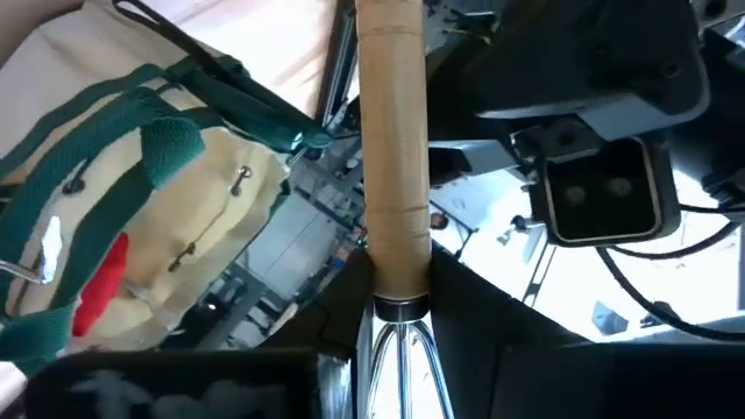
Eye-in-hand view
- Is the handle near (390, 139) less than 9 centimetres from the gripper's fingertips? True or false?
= true
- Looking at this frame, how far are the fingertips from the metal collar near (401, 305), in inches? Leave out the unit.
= 0.5
